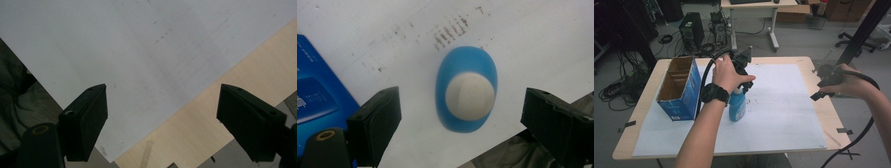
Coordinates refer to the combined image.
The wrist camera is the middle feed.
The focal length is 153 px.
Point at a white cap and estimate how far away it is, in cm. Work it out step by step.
Location: (470, 95)
Opposite edges: (445, 96), (494, 96)
Apparent span = 494 - 445 = 49 px
Actual span: about 3.1 cm
Distance = focal length * actual span / apparent span = 153 * 3.1 / 49 = 9.7 cm
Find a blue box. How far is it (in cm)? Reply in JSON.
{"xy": [319, 95], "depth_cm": 23.9}
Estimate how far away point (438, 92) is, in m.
0.128
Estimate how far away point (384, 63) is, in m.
0.289
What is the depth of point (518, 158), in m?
0.464
